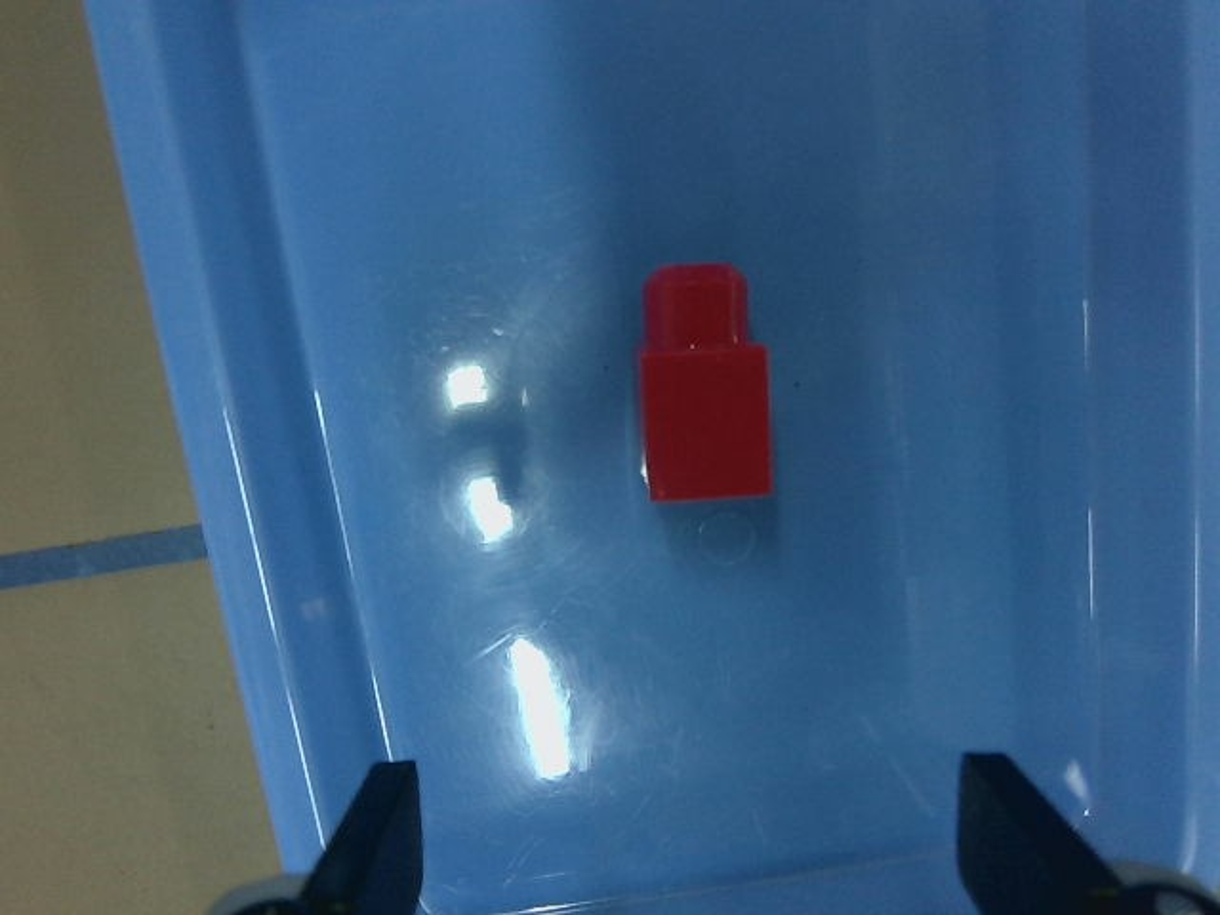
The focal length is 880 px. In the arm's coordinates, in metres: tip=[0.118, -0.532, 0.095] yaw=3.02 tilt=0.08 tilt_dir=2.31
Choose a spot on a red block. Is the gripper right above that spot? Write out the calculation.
Red block: pixel (706, 408)
Spot straight below the gripper: (640, 605)
Gap right in the image: about 0.014 m
Gap up in the image: about 0.060 m
Image right, in the arm's axes = (cos(yaw), sin(yaw)) = (cos(3.02), sin(3.02)) = (-0.993, 0.121)
Image up, in the arm's axes = (-sin(yaw), cos(yaw)) = (-0.121, -0.993)
Move = gap right * image right + gap up * image up = 0.014 * (-0.993, 0.121) + 0.060 * (-0.121, -0.993) = (-0.021, -0.058) m
Goal = tip + move = (0.118, -0.532) + (-0.021, -0.058) = (0.097, -0.590) m
Distance to move = sqrt((-0.021)^2 + (-0.058)^2) = 0.062 m
Lined up (within 0.02 m)? 0.062 >= 0.02, so no
